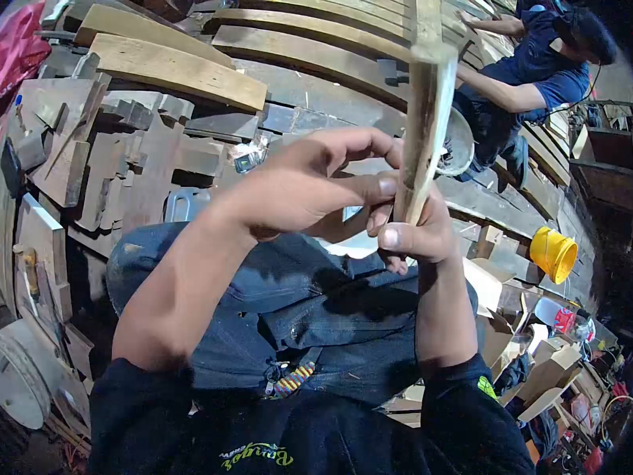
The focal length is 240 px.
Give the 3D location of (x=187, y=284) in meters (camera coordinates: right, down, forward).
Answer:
(-0.103, 0.038, 0.174)

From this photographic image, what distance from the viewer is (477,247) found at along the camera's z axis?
101.0 centimetres

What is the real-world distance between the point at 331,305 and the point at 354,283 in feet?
0.178

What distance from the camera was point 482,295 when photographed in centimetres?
57.9

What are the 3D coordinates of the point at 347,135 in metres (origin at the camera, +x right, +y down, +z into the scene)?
(0.024, -0.078, 0.174)

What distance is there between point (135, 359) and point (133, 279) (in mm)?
87

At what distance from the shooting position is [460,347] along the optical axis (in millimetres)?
250

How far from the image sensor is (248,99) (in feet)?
2.383

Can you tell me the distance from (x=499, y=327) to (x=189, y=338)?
29.91 inches

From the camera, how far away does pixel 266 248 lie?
13.14 inches

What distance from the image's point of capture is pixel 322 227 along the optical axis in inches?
8.65

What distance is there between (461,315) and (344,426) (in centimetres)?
31.6

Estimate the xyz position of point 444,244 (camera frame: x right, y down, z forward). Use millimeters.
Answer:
(108, 5, 186)

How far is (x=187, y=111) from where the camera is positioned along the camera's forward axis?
586 mm

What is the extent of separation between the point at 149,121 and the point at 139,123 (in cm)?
3.8

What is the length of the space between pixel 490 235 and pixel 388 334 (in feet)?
3.187

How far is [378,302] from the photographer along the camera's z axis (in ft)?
1.267

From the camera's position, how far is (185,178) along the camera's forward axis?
69.4cm
